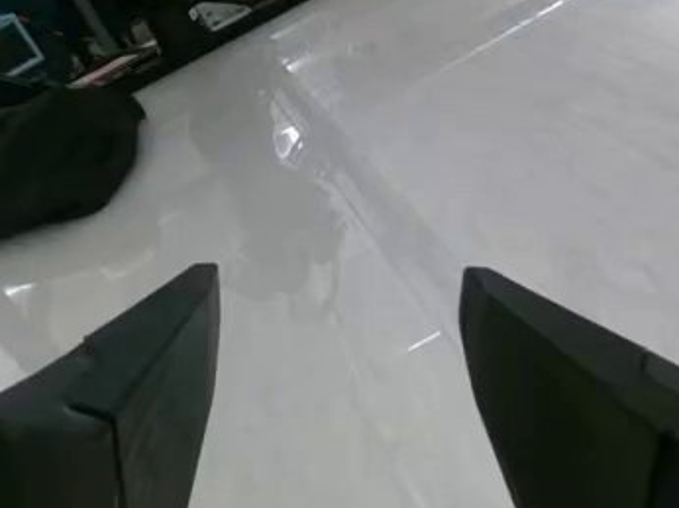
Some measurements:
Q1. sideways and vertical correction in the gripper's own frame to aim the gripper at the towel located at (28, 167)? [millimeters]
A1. Move the gripper 210 mm to the left and 108 mm down.

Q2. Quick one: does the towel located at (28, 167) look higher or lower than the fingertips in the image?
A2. The towel located at (28, 167) is higher in the image.

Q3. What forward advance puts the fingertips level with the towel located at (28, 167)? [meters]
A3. Roughly 0.364 m.

